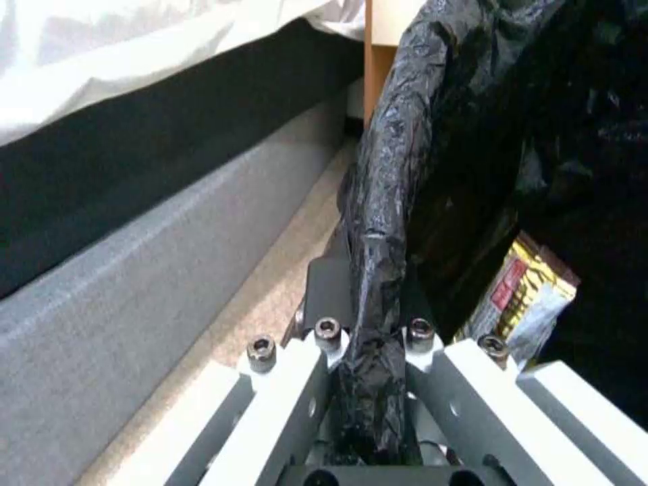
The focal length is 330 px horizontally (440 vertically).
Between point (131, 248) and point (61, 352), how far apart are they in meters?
0.108

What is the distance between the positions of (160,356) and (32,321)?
0.560ft

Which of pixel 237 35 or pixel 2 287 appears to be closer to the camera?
pixel 2 287

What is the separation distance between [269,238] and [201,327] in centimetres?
20.0

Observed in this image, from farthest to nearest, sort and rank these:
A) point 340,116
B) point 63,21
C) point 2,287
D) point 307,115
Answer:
point 340,116, point 307,115, point 2,287, point 63,21

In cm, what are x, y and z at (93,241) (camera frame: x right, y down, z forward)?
(-26.9, -0.3, 37.8)

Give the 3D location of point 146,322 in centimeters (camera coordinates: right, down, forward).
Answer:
(-24.1, 7.8, 44.1)

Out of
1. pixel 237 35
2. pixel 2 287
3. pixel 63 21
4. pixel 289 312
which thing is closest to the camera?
pixel 63 21

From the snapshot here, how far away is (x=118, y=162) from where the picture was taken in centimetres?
37.1

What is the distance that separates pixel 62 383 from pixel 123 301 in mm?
86

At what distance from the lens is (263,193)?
2.066 feet

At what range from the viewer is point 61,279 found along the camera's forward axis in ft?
1.149

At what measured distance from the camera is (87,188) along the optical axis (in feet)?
1.153

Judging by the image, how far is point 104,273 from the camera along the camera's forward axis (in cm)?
37.7

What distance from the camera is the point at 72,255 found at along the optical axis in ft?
1.191

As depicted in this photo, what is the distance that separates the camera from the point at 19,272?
1.060 feet

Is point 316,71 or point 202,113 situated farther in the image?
point 316,71

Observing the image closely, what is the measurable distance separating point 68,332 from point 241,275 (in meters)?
0.284

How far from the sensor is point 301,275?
63.4 cm

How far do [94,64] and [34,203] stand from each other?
0.387 feet

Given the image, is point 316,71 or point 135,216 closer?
point 135,216

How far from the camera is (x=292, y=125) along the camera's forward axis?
684 mm

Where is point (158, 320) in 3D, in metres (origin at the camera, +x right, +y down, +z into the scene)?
(-0.233, 0.077, 0.455)
